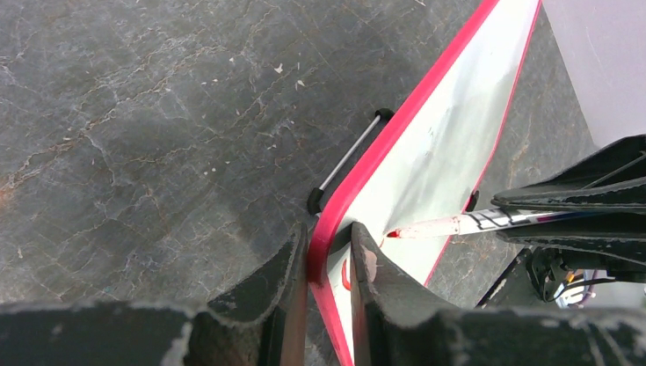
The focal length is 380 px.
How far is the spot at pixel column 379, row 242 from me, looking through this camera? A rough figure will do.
18 cm
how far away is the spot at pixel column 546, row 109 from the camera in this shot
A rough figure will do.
64 cm
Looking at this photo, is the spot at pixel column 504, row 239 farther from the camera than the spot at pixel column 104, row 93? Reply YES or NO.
NO
